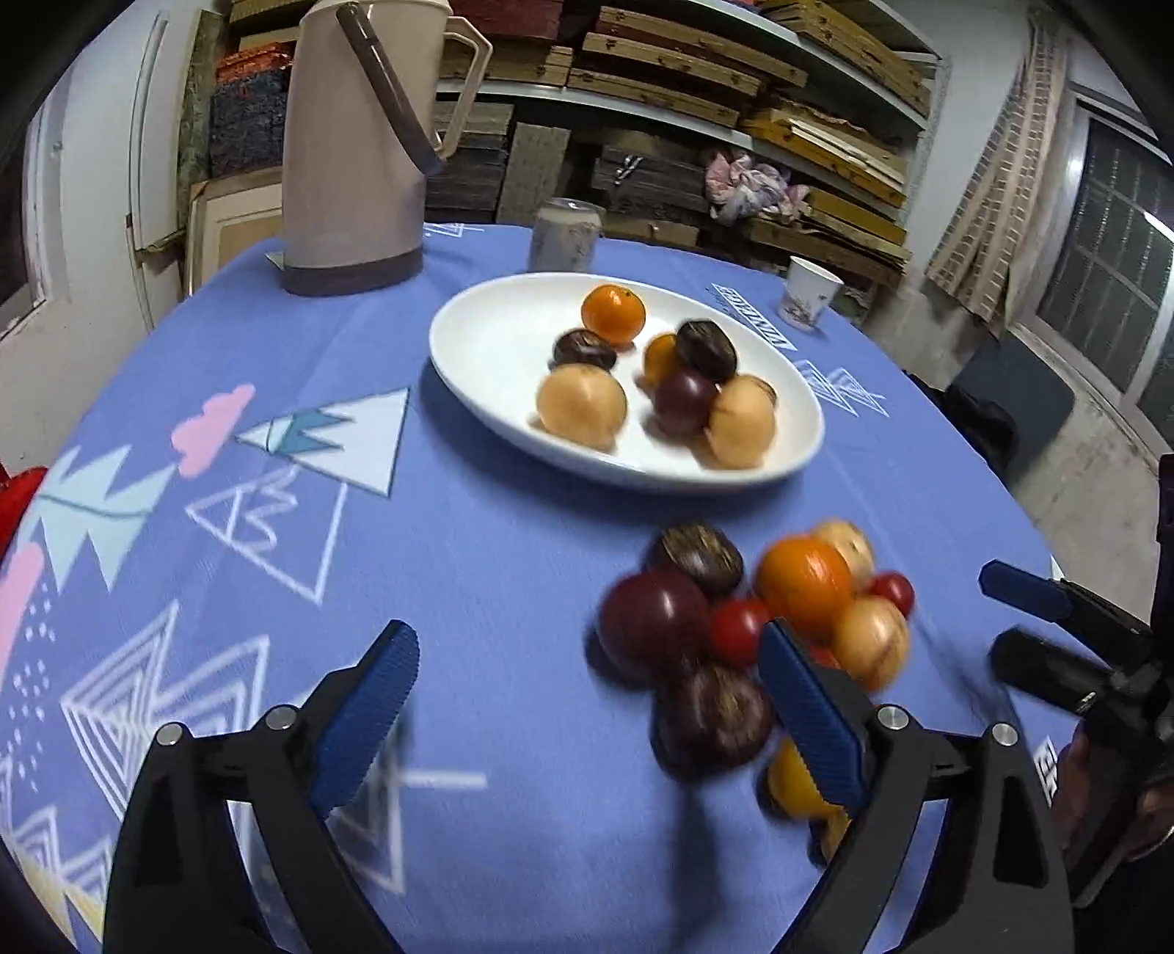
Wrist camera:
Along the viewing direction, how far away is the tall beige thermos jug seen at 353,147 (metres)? 0.253 m
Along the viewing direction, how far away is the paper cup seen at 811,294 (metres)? 0.469 m
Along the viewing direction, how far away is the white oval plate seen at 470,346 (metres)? 0.272 m
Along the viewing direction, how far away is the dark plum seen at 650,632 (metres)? 0.140 m
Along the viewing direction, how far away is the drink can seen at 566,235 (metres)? 0.368 m
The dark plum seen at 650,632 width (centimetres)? 3.9 cm
